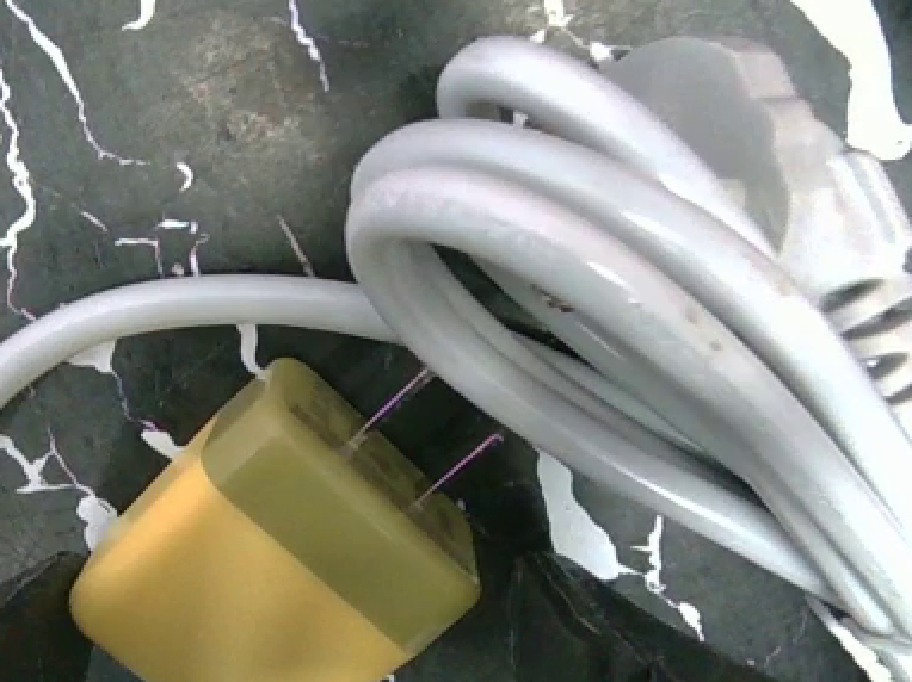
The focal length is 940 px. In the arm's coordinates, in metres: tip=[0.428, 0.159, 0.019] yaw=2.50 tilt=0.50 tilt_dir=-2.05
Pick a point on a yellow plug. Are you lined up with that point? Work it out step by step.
Yellow plug: pixel (280, 587)
Going straight down, the gripper lands at: (301, 569)
Gap right in the image ≈ -0.001 m
Gap up in the image ≈ 0.009 m
Image right, in the arm's axes = (cos(yaw), sin(yaw)) = (cos(2.50), sin(2.50)) = (-0.801, 0.598)
Image up, in the arm's axes = (-sin(yaw), cos(yaw)) = (-0.598, -0.801)
Move = gap right × image right + gap up × image up = -0.001 × (-0.801, 0.598) + 0.009 × (-0.598, -0.801) = (-0.005, -0.008) m
Goal = tip + move = (0.428, 0.159) + (-0.005, -0.008) = (0.423, 0.151) m
Length of the move = √((-0.005)² + (-0.008)²) = 0.009 m
Lined up (within 0.02 m)? 0.009 < 0.02, so yes
